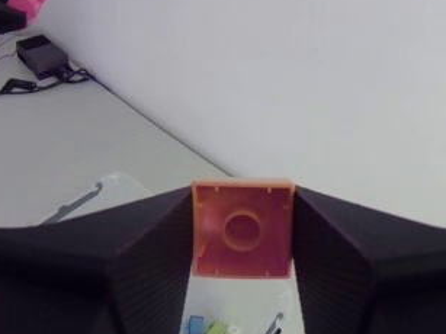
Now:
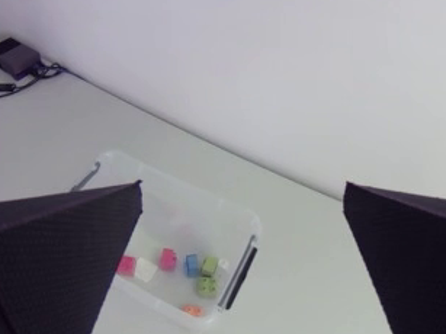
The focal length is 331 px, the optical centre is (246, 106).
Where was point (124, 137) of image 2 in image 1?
[142, 161]
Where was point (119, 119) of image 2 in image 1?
[141, 141]
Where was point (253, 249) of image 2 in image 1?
[277, 330]
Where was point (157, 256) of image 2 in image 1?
hidden
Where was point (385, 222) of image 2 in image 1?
on the gripper
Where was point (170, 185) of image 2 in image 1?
hidden
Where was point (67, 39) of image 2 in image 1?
[99, 45]
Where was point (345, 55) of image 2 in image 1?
[418, 97]
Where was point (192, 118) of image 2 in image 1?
[224, 152]
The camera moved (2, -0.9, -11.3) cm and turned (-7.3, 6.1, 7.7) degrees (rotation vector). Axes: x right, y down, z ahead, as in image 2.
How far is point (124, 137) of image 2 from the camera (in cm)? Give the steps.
In image 1: (142, 161)
Lens distortion: too large to triangulate
Estimated depth ≈ 77.5 cm
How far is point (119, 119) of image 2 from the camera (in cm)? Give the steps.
In image 1: (141, 141)
Lens distortion: too large to triangulate
Estimated depth ≈ 82.2 cm
